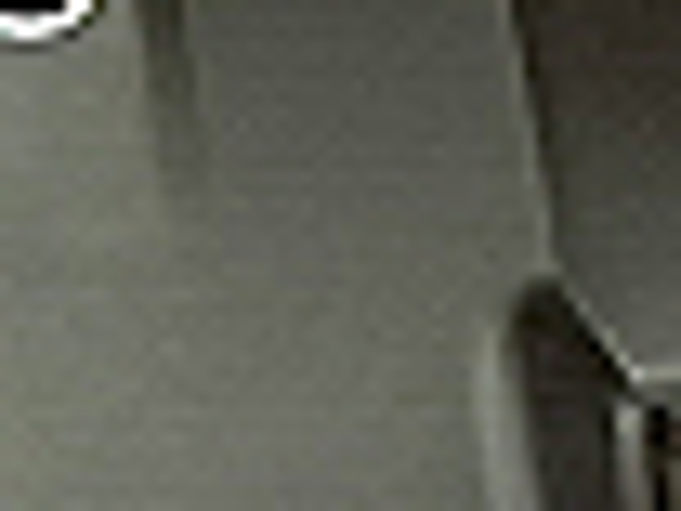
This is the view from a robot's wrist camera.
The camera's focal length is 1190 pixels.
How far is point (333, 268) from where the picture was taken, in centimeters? 41.9 cm
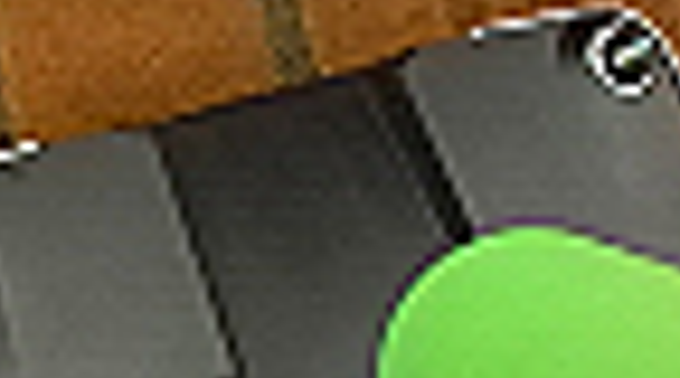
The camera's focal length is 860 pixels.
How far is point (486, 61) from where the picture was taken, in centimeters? 65.1 cm
